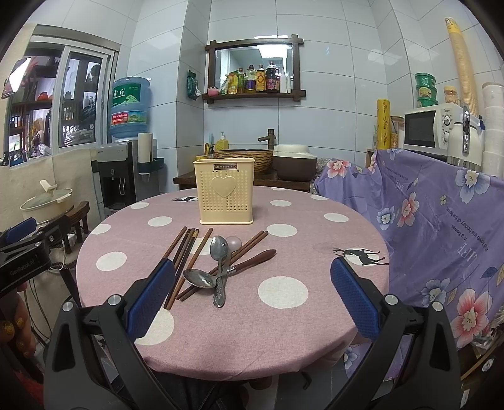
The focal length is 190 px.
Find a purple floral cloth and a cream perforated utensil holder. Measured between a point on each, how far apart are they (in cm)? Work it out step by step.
Purple floral cloth: pixel (406, 187), depth ~ 70.4 cm
Cream perforated utensil holder: pixel (224, 181), depth ~ 44.1 cm
Gap in the image plane ~ 79.9 cm
Depth gap = 70.4 - 44.1 = 26.3 cm
Straight-line distance = sqrt(gap in the image plane**2 + depth gap**2) = sqrt(79.9**2 + 26.3**2) = 84.1 cm
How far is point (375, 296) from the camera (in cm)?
6.5
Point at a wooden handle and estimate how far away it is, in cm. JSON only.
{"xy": [266, 255], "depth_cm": 33.2}
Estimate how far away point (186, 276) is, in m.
0.232
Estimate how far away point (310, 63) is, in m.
1.143
